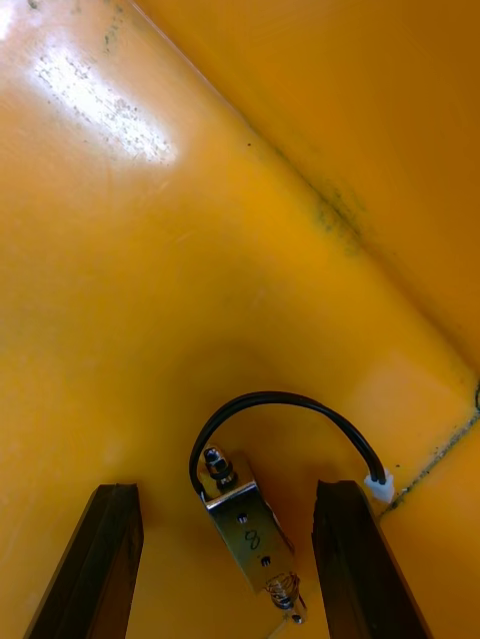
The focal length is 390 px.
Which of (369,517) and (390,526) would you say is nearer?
(369,517)

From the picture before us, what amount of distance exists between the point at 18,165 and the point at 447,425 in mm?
136

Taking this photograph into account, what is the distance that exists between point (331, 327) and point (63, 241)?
0.234ft

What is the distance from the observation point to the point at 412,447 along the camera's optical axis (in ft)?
0.389

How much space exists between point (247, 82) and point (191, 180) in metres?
0.024

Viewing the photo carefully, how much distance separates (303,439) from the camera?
0.366 feet

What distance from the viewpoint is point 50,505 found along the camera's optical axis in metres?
0.101

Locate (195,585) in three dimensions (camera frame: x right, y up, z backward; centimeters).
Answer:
(-1.0, -8.1, -11.4)

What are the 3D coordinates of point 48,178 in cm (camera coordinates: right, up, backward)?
(-4.1, 3.0, -8.8)

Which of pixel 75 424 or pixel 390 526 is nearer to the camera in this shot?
pixel 75 424

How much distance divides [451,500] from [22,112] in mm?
154

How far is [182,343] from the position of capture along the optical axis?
0.100m

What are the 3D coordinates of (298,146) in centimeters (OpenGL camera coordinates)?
(1.6, 3.7, -8.9)

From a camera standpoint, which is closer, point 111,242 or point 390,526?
point 111,242

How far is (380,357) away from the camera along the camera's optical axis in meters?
0.111

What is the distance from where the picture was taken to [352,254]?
0.341ft

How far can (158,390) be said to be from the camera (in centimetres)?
10.1

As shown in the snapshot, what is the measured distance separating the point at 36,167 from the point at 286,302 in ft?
0.220

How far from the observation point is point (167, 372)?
3.97 inches

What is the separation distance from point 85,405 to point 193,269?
4.4 centimetres

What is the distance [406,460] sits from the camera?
0.390 feet
